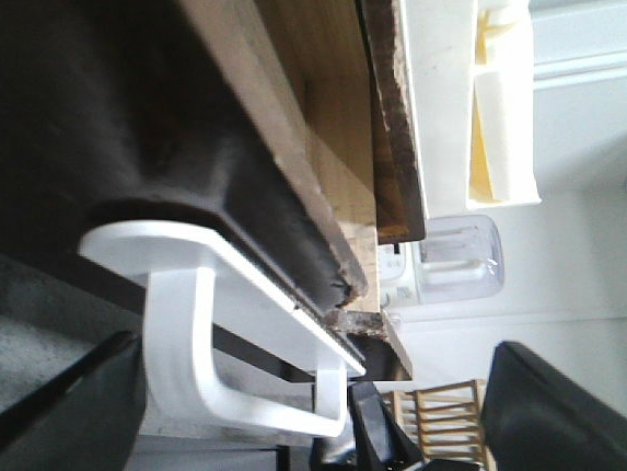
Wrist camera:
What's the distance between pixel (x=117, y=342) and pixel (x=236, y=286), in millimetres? 35 mm
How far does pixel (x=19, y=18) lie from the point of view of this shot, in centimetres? 6.3 cm
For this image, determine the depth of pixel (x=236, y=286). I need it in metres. 0.133 m
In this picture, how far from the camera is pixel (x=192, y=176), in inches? 3.7 in
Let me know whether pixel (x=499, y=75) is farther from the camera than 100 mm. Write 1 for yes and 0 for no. 1
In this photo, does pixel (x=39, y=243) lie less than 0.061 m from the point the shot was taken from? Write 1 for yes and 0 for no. 0
